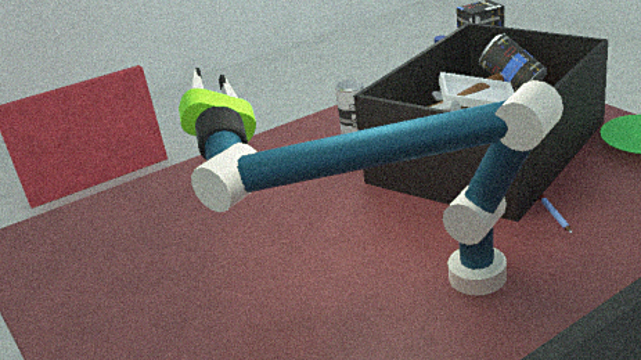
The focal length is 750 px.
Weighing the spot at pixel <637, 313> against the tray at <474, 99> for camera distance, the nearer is the spot at pixel <637, 313>.
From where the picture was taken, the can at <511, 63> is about 1.3m away.
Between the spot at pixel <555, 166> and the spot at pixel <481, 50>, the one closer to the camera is the spot at pixel <555, 166>.
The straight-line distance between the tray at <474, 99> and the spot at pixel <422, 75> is 0.2m.
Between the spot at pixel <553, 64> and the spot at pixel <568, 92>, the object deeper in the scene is the spot at pixel <553, 64>.
